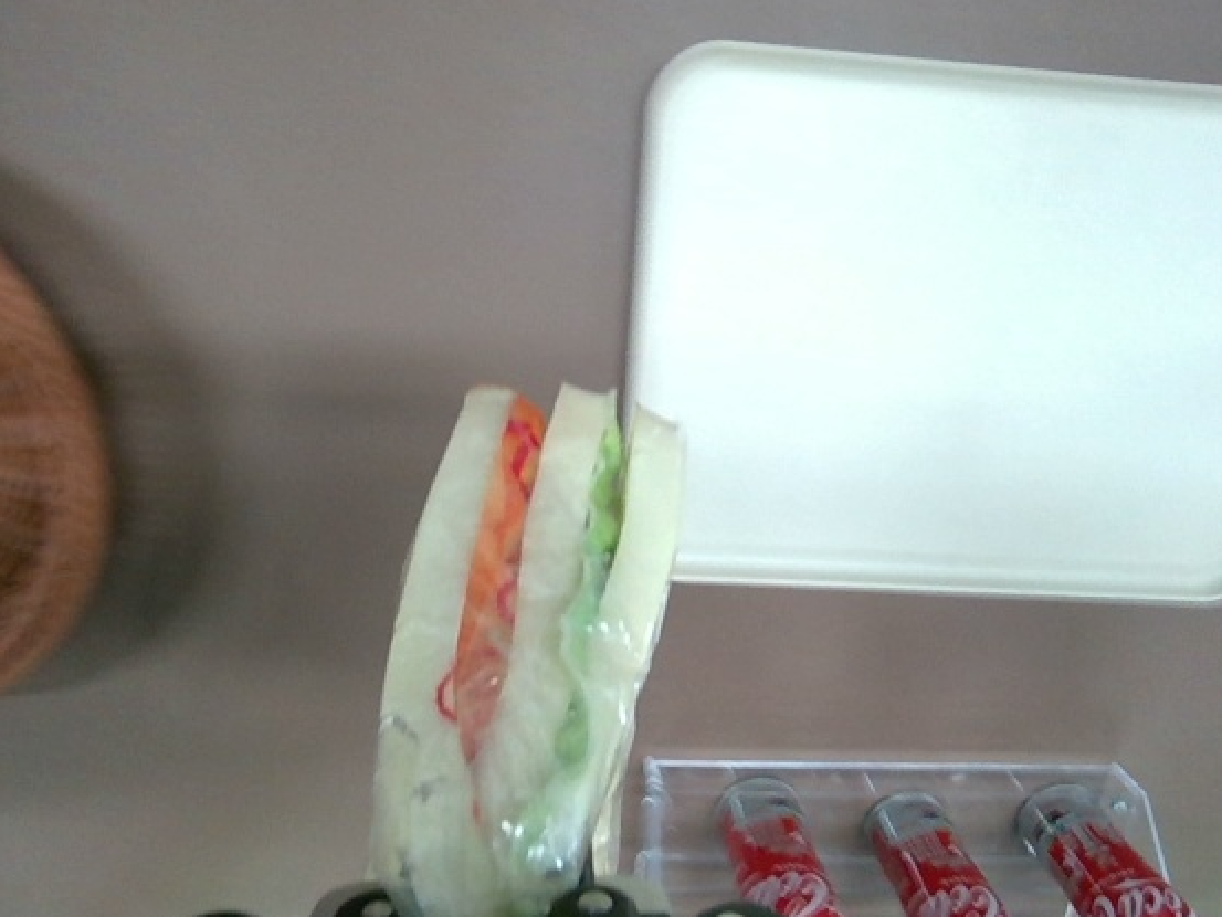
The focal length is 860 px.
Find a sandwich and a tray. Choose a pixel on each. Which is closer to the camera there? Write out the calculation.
Sandwich: pixel (533, 641), depth ≈ 13.8 cm
Tray: pixel (971, 310), depth ≈ 44.2 cm
Depths: 13.8 < 44.2
Closer: sandwich
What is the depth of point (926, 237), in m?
0.428
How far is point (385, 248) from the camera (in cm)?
41.8
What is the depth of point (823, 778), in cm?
53.8
